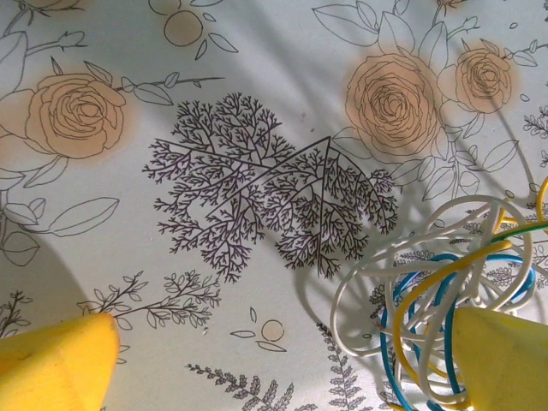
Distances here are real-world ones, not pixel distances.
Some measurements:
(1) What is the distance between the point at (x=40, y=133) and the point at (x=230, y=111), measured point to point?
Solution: 0.056 m
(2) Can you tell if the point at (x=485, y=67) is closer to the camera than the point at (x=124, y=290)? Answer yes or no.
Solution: no
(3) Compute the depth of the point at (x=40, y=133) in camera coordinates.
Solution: 0.097 m
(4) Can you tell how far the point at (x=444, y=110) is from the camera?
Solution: 0.126 m
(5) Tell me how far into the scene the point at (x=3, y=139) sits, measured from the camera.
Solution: 0.095 m
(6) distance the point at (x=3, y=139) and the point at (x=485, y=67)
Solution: 0.169 m
